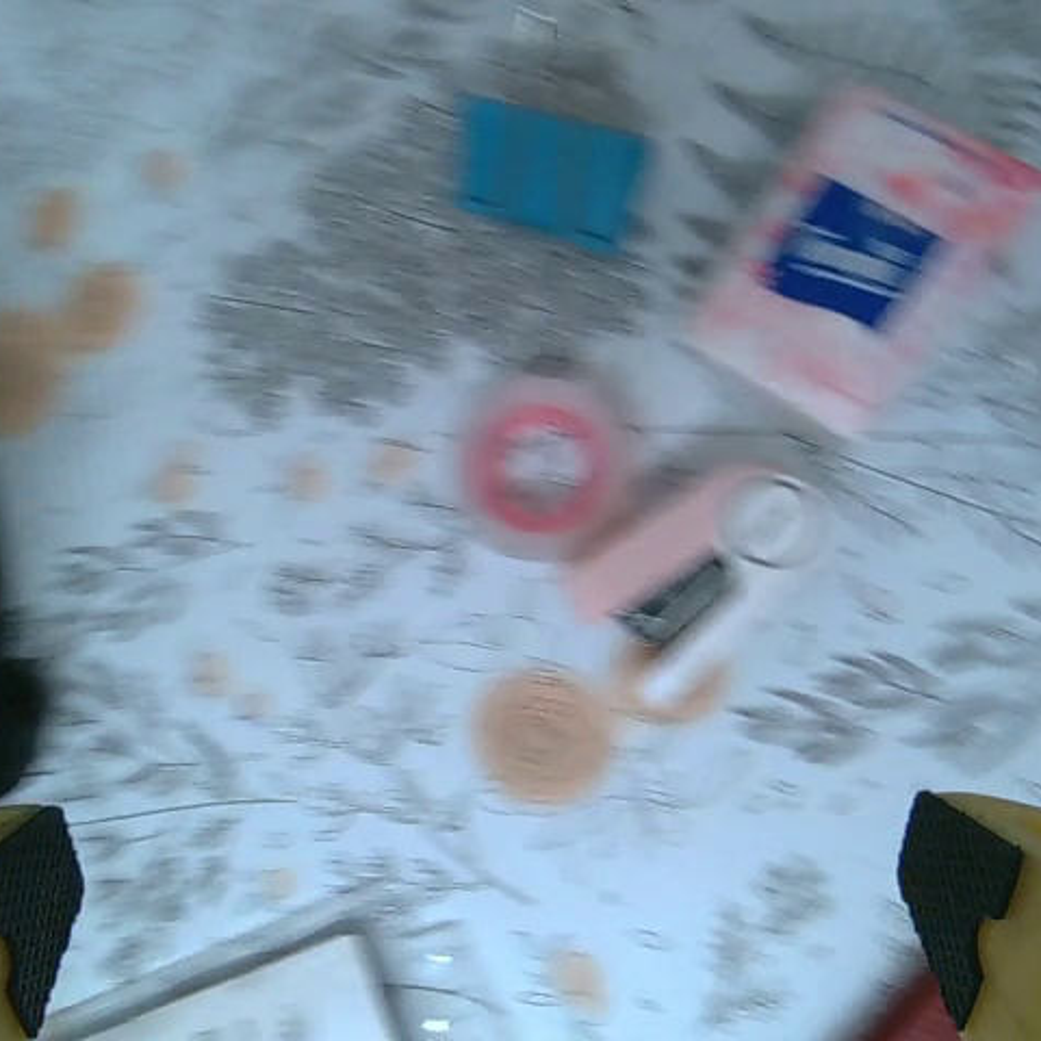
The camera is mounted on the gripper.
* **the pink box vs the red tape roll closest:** The pink box
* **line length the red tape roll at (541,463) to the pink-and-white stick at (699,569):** 5.7 cm
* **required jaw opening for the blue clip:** 3.0 cm
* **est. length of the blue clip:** 5.1 cm
